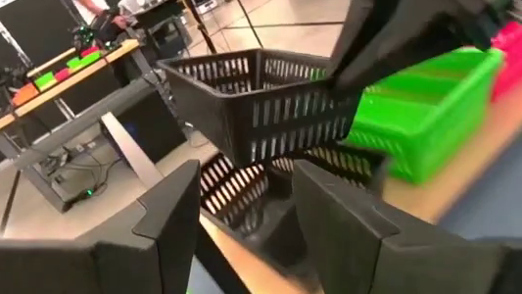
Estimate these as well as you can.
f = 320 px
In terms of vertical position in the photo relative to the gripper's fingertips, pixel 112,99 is further up.
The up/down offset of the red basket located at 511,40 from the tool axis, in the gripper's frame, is 3.0 cm up.
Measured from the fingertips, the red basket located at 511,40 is 29.0 cm away.
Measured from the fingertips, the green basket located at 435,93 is 27.8 cm away.
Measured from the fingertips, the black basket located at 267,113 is 8.4 cm away.
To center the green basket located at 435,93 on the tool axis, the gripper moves 19.6 cm to the right and 2.1 cm down.
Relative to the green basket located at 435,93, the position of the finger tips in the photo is lower.
